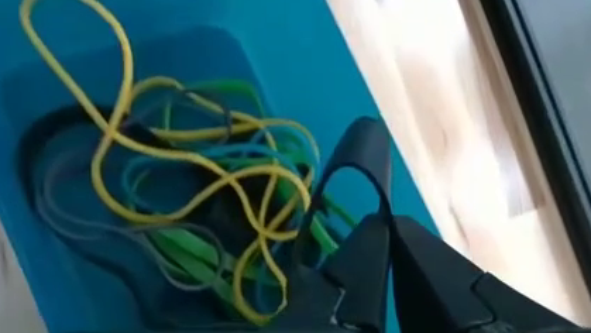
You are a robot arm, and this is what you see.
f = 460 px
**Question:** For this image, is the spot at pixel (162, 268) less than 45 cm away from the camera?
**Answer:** yep

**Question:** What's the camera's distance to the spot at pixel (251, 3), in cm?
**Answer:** 21.7 cm

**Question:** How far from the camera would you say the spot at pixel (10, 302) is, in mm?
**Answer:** 179 mm

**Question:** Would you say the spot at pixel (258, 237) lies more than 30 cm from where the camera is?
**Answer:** nope

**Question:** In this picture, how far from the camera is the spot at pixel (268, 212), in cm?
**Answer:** 19.0 cm

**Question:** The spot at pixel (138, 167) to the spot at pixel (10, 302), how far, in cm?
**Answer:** 6.4 cm

